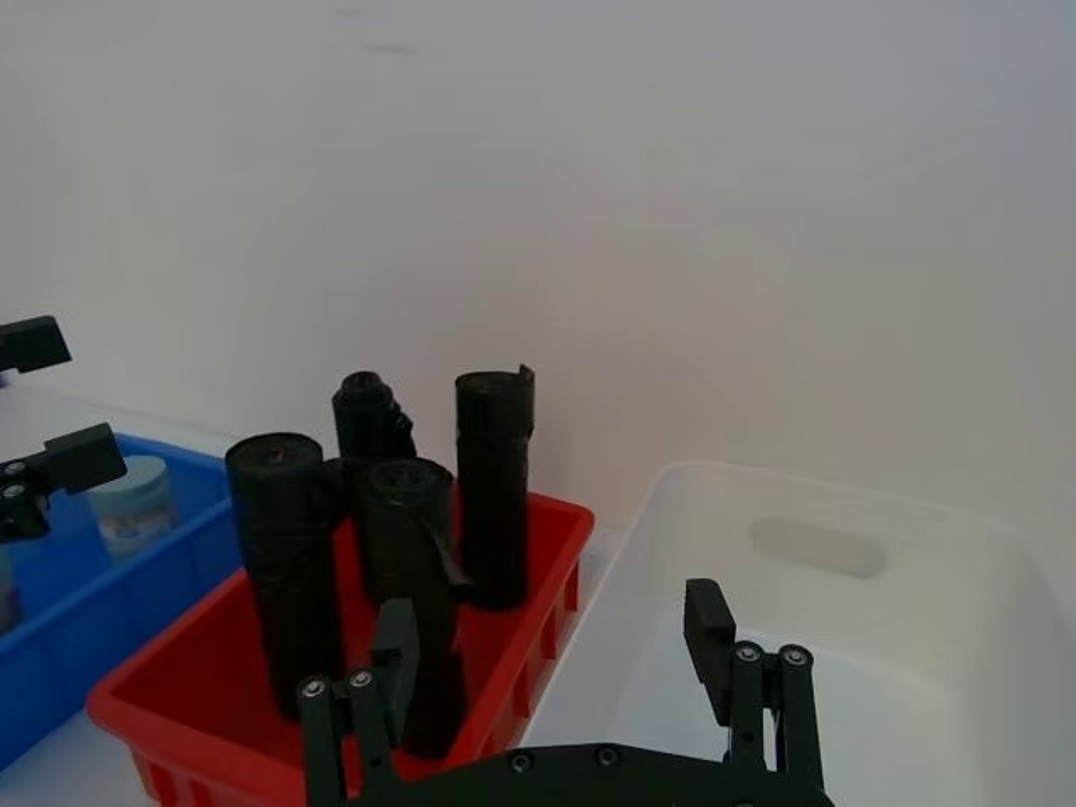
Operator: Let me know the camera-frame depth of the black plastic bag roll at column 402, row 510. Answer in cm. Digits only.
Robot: 28.1
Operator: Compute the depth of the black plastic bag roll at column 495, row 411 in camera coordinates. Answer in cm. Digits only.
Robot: 39.0
